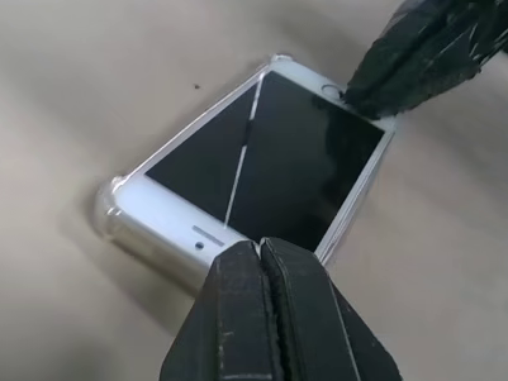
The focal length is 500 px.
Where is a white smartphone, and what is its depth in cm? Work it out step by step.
Location: (194, 198)
Opposite edges: (177, 134), (342, 234)
Span in the image = √((342 - 177)² + (234 - 134)²) = 193 px
Actual span ≈ 5.4 cm
Distance from the camera = focal length · actual span / span in the image = 500 · 5.4 / 193 = 14.0 cm
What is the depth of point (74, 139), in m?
0.136
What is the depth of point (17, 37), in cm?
15.2
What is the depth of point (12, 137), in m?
0.129
